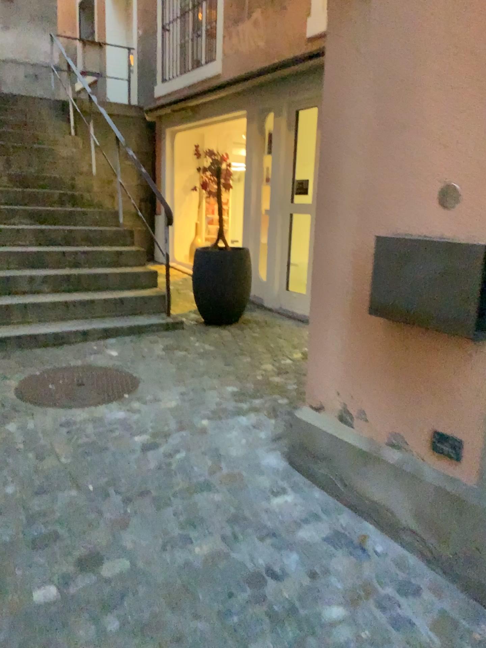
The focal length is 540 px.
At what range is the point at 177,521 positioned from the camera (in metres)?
2.05

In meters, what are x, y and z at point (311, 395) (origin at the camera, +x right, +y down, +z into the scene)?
(0.30, 0.33, 2.31)

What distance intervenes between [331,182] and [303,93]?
2.95 meters

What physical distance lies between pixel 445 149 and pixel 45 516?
1919 mm

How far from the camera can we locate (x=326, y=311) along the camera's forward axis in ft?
7.27

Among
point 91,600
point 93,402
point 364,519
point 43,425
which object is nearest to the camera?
point 91,600

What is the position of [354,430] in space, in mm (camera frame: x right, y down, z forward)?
(451, 455, 2162)

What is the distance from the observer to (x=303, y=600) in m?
1.70

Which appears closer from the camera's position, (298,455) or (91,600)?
(91,600)

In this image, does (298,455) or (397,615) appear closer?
(397,615)

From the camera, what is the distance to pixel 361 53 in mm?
1959

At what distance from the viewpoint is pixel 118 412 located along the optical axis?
9.82ft

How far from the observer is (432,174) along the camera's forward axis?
5.76 feet

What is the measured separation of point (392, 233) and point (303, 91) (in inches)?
128

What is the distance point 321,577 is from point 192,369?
81.0 inches

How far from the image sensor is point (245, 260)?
15.7 feet

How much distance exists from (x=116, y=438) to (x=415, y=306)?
1.64 m

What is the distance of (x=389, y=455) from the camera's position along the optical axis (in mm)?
1983

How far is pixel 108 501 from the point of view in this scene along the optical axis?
84.8 inches

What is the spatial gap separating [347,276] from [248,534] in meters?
1.05

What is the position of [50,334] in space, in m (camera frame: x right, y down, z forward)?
(-1.48, 0.13, 4.16)

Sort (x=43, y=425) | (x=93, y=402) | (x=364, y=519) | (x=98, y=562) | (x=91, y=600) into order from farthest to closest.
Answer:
(x=93, y=402) > (x=43, y=425) > (x=364, y=519) > (x=98, y=562) > (x=91, y=600)

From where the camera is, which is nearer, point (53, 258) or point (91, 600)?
point (91, 600)
